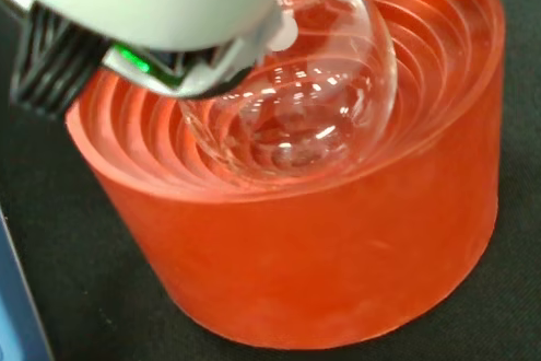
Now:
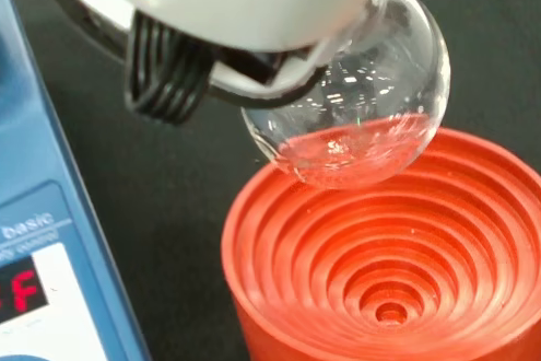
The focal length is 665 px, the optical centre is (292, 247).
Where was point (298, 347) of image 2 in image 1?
[141, 188]
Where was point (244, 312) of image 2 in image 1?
[84, 159]
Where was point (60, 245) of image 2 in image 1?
out of view
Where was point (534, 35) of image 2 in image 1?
out of view
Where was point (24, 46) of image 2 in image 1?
out of view
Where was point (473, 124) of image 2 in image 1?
out of view
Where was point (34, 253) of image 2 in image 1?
out of view
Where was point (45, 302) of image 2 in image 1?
out of view
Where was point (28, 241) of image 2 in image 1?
out of view
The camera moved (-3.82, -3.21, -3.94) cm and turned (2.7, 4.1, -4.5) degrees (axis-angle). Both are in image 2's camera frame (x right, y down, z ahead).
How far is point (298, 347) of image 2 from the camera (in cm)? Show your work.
In image 1: (141, 188)
Lens distortion: small
With the camera's turn undone = (141, 188) rotated by (-2.7, -4.1, 4.5) degrees = (95, 205)
Parallax in x = 95 - 298 = -203 px
Pixels from centre = 95 - 292 = -197 px
Depth = (focal length * move right - pixels from centre * move ahead) / parallax = (665 * (-3.82) - (-197) * (-3.94)) / (-203) = (-2540.3 - 776.18) / (-203) = -3316.48 / (-203) = 16.3 cm
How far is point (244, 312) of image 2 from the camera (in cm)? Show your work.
In image 1: (84, 159)
Lens distortion: small
With the camera's turn undone = (84, 159) rotated by (-2.7, -4.1, 4.5) degrees = (38, 171)
Parallax in x = 38 - 244 = -206 px
Pixels from centre = 38 - 292 = -254 px
Depth = (focal length * move right - pixels from centre * move ahead) / parallax = (665 * (-3.82) - (-254) * (-3.94)) / (-206) = (-2540.3 - 1000.76) / (-206) = -3541.06 / (-206) = 17.2 cm
